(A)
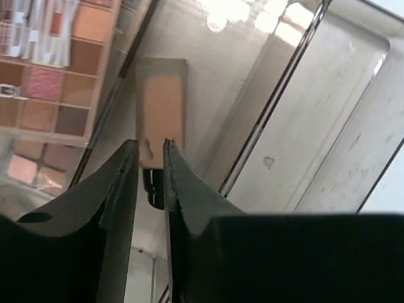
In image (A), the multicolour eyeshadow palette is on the left.
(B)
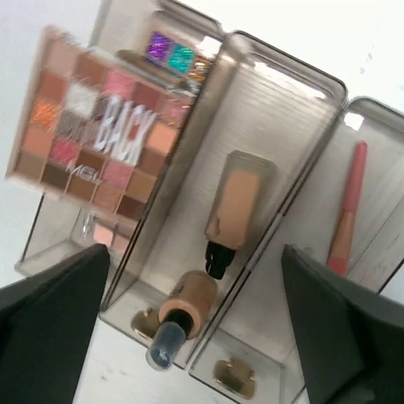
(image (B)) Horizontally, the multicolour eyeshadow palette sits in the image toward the left.
